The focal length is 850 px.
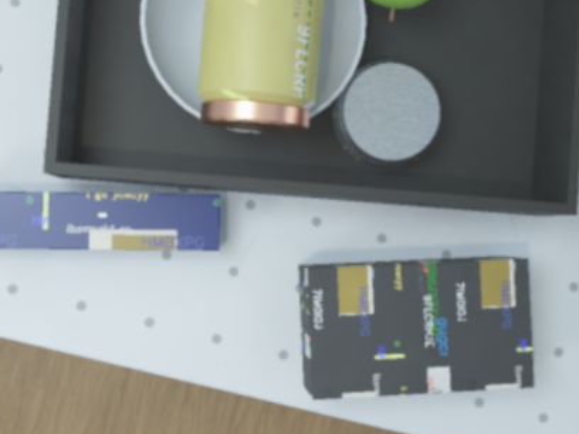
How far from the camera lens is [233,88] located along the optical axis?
57.3cm

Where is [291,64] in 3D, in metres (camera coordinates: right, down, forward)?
(0.001, -0.103, 0.578)

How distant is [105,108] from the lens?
68.9 centimetres

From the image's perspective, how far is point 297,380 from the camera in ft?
2.320

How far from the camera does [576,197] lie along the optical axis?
656mm

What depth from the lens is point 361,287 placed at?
652 mm

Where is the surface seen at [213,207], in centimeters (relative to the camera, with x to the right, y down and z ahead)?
(-5.9, -0.7, 66.4)

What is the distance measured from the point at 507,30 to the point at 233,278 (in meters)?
0.311

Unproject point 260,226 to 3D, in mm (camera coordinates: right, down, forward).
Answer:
(-24, 8, 705)

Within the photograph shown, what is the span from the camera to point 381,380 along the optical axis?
653 mm

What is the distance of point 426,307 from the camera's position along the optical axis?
65.7 cm

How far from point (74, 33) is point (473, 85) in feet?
1.080

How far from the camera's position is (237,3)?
1.881 ft

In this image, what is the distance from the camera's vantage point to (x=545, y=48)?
2.357 feet
